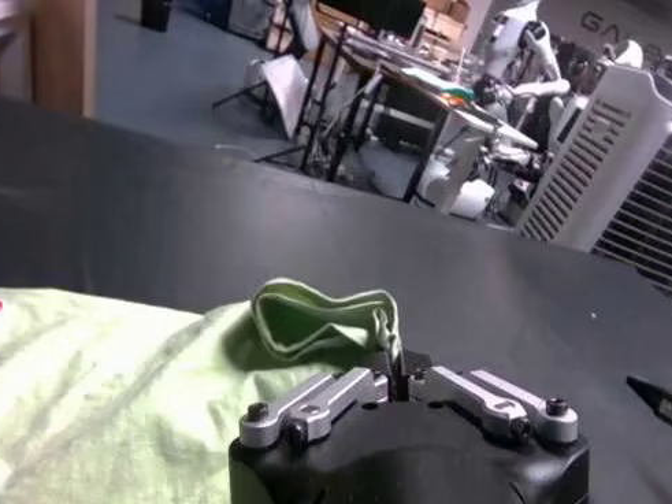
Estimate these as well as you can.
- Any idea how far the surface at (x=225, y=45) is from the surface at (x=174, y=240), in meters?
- 5.093m
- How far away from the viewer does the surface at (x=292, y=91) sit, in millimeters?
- 3248mm
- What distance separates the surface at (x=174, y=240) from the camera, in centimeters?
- 41.9cm
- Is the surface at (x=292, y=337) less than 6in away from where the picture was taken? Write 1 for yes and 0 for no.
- 0
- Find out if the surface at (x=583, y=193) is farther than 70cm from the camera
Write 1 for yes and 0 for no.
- 1
